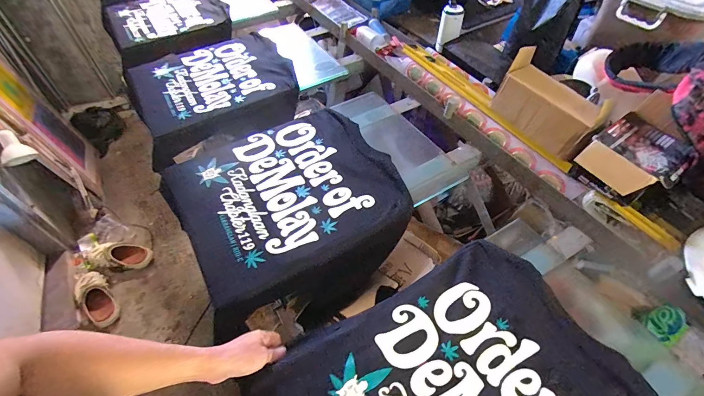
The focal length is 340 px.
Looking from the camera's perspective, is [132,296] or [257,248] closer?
[257,248]

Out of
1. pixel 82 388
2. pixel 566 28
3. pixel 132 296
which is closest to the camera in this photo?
pixel 82 388

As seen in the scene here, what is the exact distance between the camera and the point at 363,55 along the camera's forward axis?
1194 mm

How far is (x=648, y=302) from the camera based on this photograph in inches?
53.40

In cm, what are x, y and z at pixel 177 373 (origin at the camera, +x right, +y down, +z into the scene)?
(-24.0, 24.1, 46.4)

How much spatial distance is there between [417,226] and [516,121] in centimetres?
55.1

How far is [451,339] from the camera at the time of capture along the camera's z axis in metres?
0.559

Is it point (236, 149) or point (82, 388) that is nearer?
point (82, 388)

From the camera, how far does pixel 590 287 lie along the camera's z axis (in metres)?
1.304

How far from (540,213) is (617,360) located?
2.179 feet

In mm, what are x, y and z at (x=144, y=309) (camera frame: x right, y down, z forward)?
(-949, 513, 1542)

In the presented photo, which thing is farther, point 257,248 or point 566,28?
point 566,28

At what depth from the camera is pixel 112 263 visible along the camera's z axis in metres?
1.685

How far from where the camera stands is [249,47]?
1.226 m

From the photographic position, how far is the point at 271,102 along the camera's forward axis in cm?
106.0

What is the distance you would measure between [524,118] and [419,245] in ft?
1.313

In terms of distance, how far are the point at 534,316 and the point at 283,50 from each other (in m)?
1.293

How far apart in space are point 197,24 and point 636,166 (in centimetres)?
156.9

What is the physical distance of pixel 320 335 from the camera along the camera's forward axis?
23.02 inches

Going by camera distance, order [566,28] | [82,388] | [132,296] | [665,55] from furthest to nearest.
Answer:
[132,296] → [566,28] → [665,55] → [82,388]

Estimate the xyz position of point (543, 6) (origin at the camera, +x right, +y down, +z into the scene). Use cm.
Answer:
(54.2, -54.0, 95.1)

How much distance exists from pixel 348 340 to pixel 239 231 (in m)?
0.322

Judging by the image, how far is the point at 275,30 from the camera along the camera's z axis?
1.318 metres
